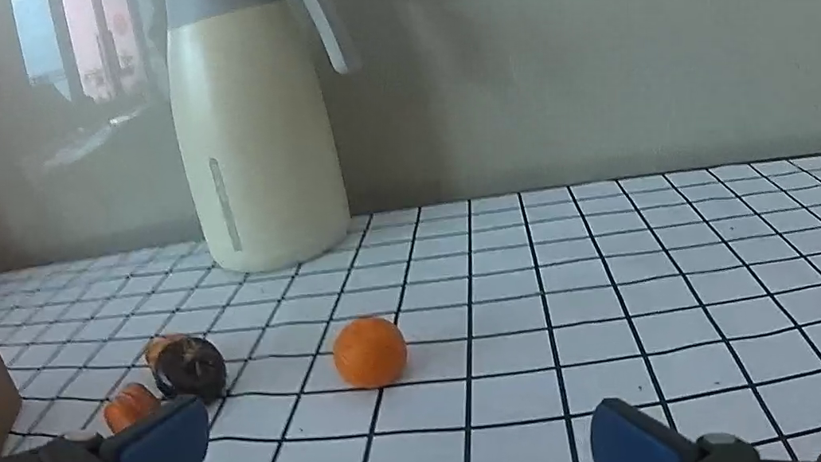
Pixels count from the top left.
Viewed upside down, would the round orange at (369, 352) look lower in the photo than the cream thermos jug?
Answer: no
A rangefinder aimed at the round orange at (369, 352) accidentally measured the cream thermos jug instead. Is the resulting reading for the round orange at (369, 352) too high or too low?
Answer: too high
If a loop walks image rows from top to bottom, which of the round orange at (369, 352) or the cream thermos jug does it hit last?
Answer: the round orange
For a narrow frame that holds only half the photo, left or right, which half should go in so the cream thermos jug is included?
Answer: left
